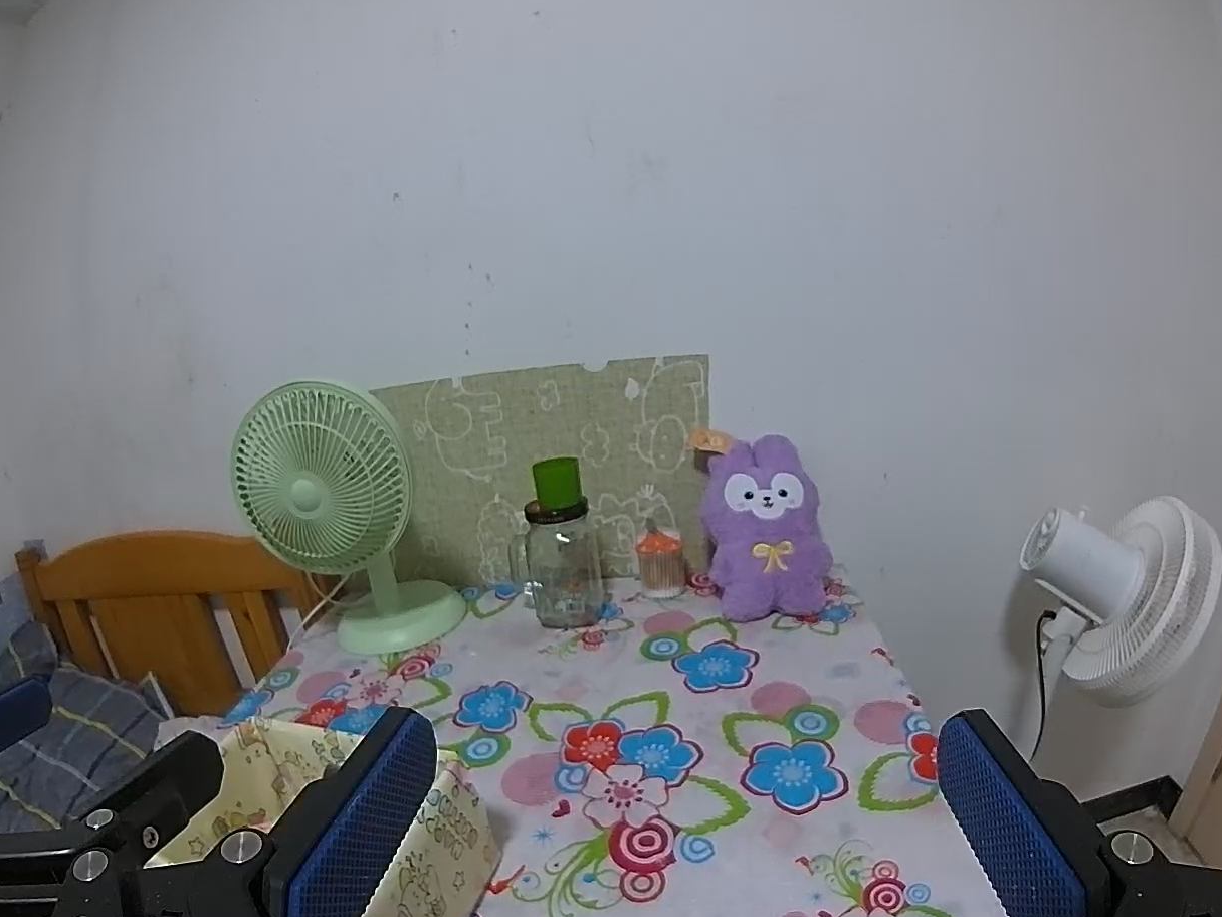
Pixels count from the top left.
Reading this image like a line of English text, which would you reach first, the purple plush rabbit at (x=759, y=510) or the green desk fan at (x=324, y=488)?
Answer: the green desk fan
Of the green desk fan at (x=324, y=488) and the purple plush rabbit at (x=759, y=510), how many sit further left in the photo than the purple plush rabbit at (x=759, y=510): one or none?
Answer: one
